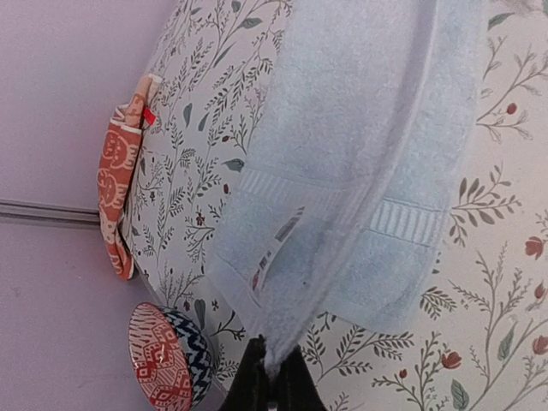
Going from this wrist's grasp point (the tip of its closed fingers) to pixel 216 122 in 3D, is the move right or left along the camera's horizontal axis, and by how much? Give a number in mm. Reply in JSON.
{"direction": "left", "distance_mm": 58}

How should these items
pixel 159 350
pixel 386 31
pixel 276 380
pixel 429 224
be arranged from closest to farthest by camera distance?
1. pixel 276 380
2. pixel 429 224
3. pixel 386 31
4. pixel 159 350

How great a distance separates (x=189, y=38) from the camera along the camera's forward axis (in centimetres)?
36.1

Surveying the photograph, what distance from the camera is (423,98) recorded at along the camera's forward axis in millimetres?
162

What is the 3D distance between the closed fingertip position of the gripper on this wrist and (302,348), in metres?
0.12

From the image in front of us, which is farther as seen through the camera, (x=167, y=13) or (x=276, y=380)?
(x=167, y=13)

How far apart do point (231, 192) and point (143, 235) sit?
18.3cm

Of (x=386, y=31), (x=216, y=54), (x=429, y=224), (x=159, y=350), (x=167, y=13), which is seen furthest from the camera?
(x=167, y=13)

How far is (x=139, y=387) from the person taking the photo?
266 mm

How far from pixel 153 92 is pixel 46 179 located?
0.27 metres

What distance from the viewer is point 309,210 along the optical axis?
218 mm

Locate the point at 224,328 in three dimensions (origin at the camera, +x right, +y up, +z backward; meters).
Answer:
(-0.044, -0.119, -0.255)

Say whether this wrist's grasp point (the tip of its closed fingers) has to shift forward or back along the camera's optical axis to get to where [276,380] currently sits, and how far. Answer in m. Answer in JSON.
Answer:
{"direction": "back", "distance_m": 0.022}

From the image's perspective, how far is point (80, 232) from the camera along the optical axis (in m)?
0.48

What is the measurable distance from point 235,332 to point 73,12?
20.54 inches

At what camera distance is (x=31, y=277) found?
1.042ft

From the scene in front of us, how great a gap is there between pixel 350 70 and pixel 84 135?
0.47 metres

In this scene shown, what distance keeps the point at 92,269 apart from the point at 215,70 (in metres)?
0.37

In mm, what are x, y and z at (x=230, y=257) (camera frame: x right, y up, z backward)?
(-37, -51, -263)

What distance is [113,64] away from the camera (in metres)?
0.43

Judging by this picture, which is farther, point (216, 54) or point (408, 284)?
point (216, 54)

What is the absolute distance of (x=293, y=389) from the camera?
6.2cm

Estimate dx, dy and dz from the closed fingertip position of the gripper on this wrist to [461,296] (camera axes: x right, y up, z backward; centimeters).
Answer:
(10.8, -0.3, -4.4)

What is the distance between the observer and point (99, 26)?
0.38m

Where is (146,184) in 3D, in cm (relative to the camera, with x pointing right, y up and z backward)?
(-17.2, 2.3, -37.9)

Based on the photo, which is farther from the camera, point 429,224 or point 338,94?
point 338,94

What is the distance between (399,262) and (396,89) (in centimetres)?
11.4
